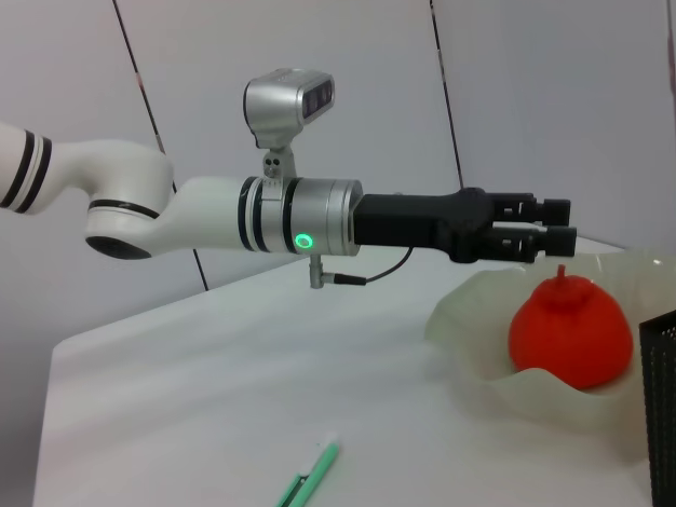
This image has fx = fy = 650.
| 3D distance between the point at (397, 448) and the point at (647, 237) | 367 mm |
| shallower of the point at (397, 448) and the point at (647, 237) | the point at (397, 448) |
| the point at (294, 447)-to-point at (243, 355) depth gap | 174 mm |
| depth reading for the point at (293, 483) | 434 mm |
